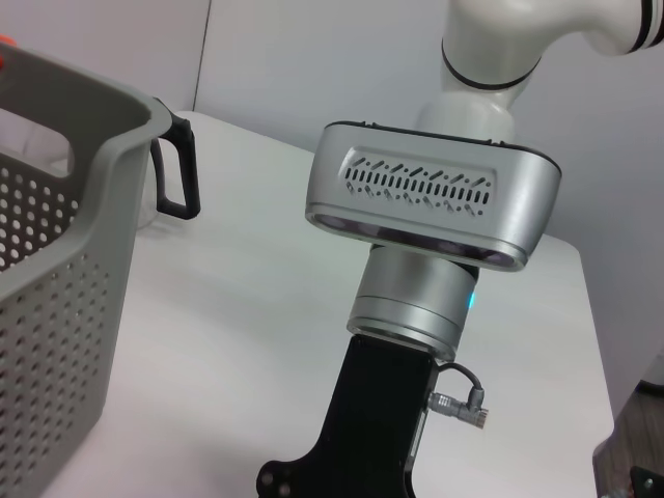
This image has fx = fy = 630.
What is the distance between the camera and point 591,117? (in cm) 82.6 centimetres.
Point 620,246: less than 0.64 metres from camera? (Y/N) N.
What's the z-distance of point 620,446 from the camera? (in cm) 157.1 centimetres.
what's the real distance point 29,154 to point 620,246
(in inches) 29.7 inches.
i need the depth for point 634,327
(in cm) 93.8 centimetres.
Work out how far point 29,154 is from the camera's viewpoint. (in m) 0.612 metres.
